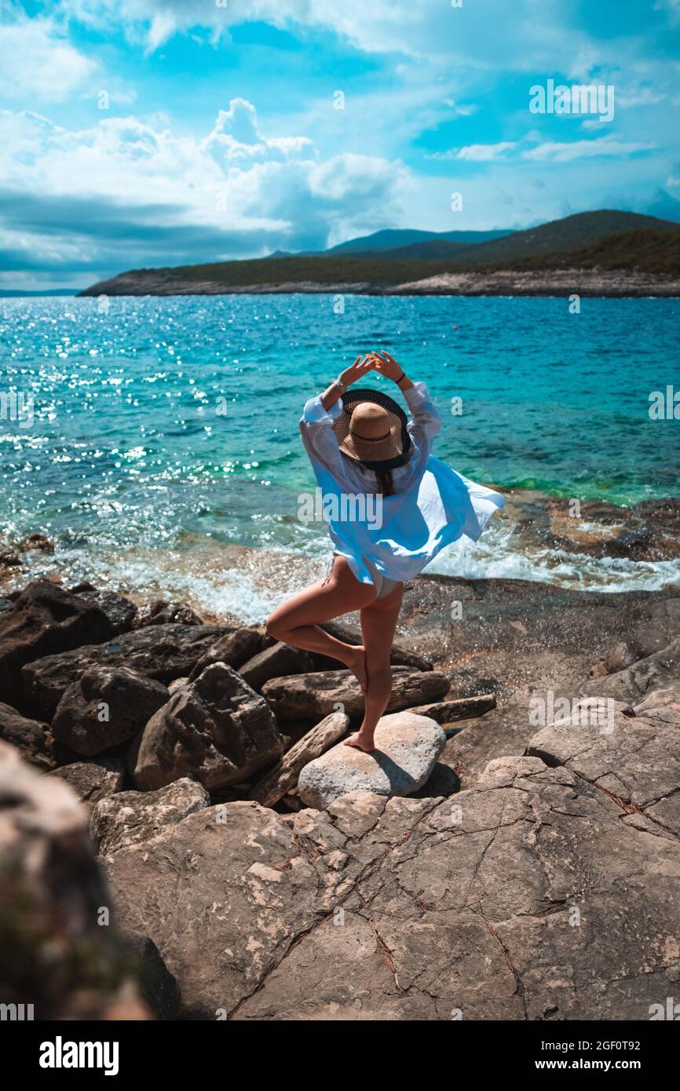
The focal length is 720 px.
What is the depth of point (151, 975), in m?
2.623
